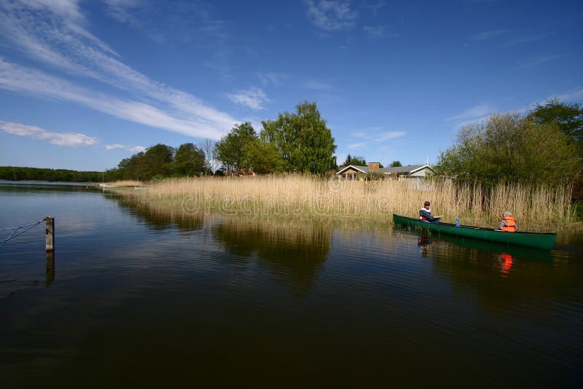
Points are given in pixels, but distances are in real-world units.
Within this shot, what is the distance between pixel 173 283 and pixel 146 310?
3.37 feet

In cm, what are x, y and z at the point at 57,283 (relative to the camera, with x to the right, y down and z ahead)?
(-375, 142, 502)

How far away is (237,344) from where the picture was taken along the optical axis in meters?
3.41

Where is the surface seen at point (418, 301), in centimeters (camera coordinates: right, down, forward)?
(194, 162, 477)

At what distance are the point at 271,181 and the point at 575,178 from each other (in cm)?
1577

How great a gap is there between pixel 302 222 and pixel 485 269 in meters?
7.16

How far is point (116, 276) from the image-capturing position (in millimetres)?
5441

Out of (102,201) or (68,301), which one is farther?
(102,201)

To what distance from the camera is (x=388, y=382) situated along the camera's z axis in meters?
2.85

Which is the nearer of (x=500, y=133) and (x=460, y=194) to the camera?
(x=460, y=194)

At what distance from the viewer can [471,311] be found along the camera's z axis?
14.6ft

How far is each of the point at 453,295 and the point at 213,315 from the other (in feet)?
12.4

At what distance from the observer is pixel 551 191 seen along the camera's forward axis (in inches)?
544

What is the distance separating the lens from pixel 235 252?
296 inches

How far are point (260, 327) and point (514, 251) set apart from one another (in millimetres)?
8109

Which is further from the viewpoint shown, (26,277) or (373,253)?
(373,253)

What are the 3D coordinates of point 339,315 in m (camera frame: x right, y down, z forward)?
(0.64, 1.63, 4.22)

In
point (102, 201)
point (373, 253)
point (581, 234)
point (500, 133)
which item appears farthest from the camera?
point (102, 201)

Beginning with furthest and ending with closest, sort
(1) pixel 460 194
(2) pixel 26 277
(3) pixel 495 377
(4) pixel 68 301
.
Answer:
(1) pixel 460 194 > (2) pixel 26 277 > (4) pixel 68 301 > (3) pixel 495 377

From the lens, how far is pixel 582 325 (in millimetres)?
4172

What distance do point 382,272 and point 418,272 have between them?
758 mm

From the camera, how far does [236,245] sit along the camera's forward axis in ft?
27.4

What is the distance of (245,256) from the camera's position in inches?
283
